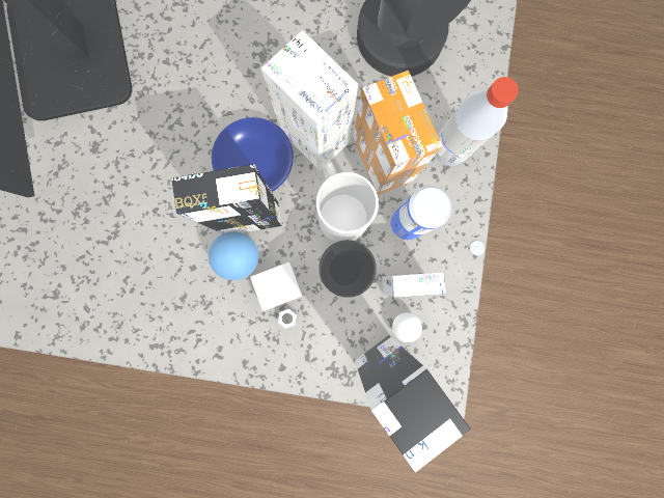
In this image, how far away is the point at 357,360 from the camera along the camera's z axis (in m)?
0.536

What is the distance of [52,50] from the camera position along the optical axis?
572 millimetres

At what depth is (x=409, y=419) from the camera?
33.6 cm

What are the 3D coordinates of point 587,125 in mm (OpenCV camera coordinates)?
(960, -465, 1349)

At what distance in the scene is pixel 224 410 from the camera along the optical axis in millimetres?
1242

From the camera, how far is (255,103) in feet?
1.902

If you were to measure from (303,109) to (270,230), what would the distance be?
8.53 inches

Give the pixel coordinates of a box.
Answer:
(409, 403)

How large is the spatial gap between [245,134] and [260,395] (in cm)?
97.8

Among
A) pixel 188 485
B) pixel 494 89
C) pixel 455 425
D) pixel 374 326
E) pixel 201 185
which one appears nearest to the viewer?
pixel 455 425

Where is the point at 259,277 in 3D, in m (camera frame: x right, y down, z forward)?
(-0.104, 0.041, 0.521)

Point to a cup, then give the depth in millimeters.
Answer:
[348, 268], 555 millimeters

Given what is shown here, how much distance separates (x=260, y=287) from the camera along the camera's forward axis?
520 millimetres

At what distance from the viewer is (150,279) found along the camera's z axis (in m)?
0.553

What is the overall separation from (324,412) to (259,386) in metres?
0.795

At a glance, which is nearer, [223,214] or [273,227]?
[223,214]

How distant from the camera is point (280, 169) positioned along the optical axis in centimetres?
56.3

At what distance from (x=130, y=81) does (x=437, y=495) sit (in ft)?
4.780

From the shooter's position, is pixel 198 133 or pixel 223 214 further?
pixel 198 133

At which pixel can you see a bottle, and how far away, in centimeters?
(475, 121), 44.2 centimeters
